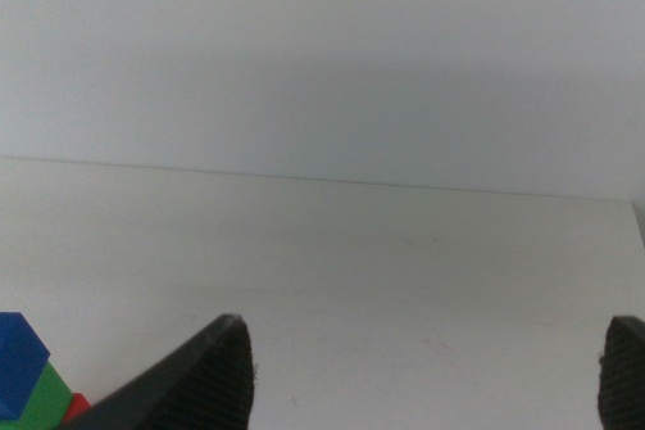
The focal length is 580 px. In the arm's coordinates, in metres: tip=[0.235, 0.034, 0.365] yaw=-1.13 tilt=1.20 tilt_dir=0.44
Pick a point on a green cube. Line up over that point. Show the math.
Green cube: pixel (42, 398)
Spot straight below the gripper: below the image
Error right in the image ≈ -0.261 m
Error up in the image ≈ 0.151 m
Image right, in the arm's axes = (cos(yaw), sin(yaw)) = (cos(-1.13), sin(-1.13)) = (0.427, -0.904)
Image up, in the arm's axes = (-sin(yaw), cos(yaw)) = (0.904, 0.427)
Move = error right × image right + error up × image up = -0.261 × (0.427, -0.904) + 0.151 × (0.904, 0.427) = (0.025, 0.300) m
Target = tip + move = (0.235, 0.034) + (0.025, 0.300) = (0.260, 0.334) m
Length of the move = √(0.025² + 0.300²) = 0.301 m
Already lined up (within 0.02 m)? 0.301 ≥ 0.02, so no
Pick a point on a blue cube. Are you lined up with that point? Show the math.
Blue cube: pixel (12, 361)
Spot straight below the gripper: below the image
Error right in the image ≈ -0.261 m
Error up in the image ≈ 0.148 m
Image right, in the arm's axes = (cos(yaw), sin(yaw)) = (cos(-1.13), sin(-1.13)) = (0.427, -0.904)
Image up, in the arm's axes = (-sin(yaw), cos(yaw)) = (0.904, 0.427)
Move = error right × image right + error up × image up = -0.261 × (0.427, -0.904) + 0.148 × (0.904, 0.427) = (0.022, 0.299) m
Target = tip + move = (0.235, 0.034) + (0.022, 0.299) = (0.257, 0.333) m
Length of the move = √(0.022² + 0.299²) = 0.300 m
Lined up (within 0.02 m)? 0.300 ≥ 0.02, so no
